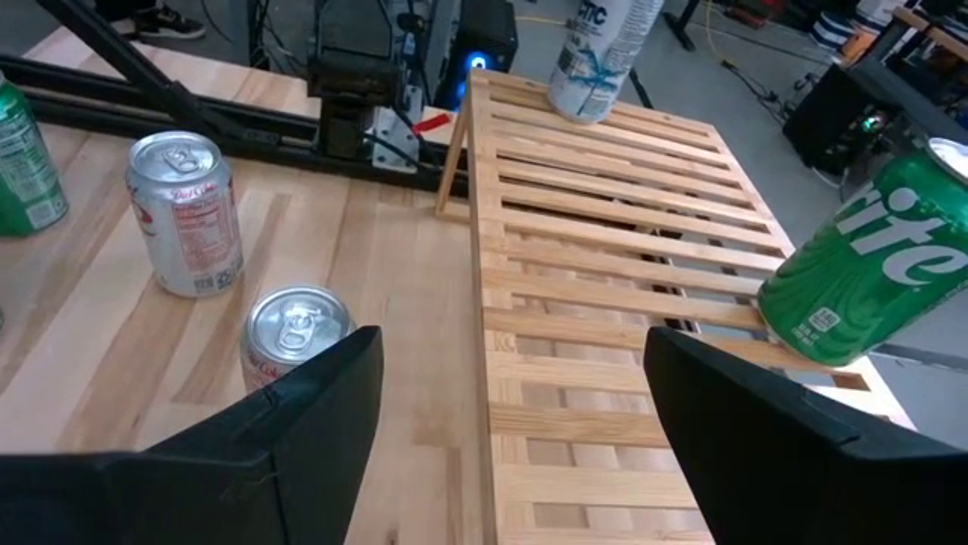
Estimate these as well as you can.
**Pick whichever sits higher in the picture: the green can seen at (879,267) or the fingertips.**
In the picture, the green can seen at (879,267) appears higher than the fingertips.

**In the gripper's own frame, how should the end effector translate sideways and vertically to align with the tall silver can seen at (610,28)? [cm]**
You'd move 8.1 cm to the right and 9.4 cm up.

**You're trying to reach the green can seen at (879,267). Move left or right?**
Going by the photo, right.

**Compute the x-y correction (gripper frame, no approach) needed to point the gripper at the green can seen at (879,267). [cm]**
In the tool frame, pointing the fingers straight at the green can seen at (879,267) calls for a shift of 18.3 cm to the right and 2.7 cm down.

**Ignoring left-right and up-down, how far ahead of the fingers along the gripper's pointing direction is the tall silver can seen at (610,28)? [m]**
Approximately 0.295 m.

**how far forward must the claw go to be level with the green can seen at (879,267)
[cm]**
12.7 cm forward.

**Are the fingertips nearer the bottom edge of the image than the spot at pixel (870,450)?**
No.

